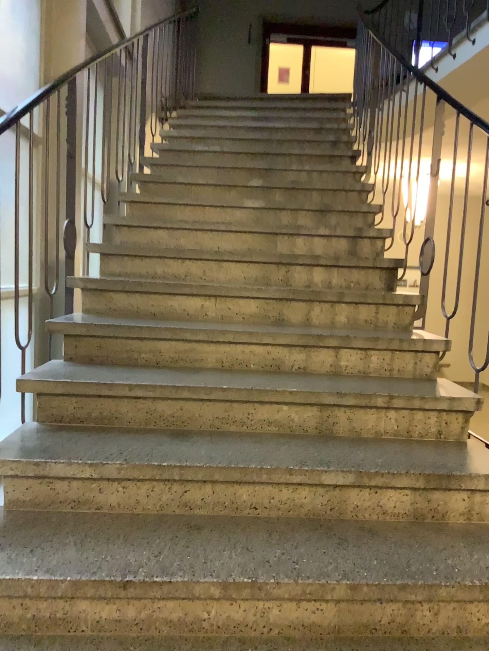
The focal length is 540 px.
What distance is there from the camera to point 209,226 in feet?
9.93

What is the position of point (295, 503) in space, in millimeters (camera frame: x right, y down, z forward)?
(155, 553, 1613)

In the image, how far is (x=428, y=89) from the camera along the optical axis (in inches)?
104

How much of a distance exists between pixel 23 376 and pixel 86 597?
0.87 metres

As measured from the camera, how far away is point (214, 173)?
3.76 meters

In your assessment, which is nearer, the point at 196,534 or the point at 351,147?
the point at 196,534

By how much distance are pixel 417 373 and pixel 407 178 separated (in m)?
1.19

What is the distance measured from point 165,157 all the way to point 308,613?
3.41m

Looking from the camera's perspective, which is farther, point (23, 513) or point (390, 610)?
point (23, 513)

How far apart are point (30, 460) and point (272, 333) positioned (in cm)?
109

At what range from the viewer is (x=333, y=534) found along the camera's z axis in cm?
152

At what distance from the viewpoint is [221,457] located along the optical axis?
163 centimetres

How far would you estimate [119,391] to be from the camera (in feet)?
6.14

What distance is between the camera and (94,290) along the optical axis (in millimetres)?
2527

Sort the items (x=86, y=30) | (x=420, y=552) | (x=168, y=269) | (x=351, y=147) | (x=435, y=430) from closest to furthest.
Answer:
(x=420, y=552) → (x=435, y=430) → (x=168, y=269) → (x=86, y=30) → (x=351, y=147)

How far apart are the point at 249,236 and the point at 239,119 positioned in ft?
7.69

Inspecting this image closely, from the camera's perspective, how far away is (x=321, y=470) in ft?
5.28

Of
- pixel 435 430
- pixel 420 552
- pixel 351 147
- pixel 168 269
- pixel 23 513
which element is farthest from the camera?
pixel 351 147

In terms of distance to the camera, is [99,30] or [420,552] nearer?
[420,552]

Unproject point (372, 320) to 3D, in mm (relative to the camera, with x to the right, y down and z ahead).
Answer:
(566, 9, 2385)

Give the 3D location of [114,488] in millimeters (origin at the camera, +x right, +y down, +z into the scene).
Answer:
(-381, 503, 1601)

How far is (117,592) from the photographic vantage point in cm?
128

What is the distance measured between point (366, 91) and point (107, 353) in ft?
9.56
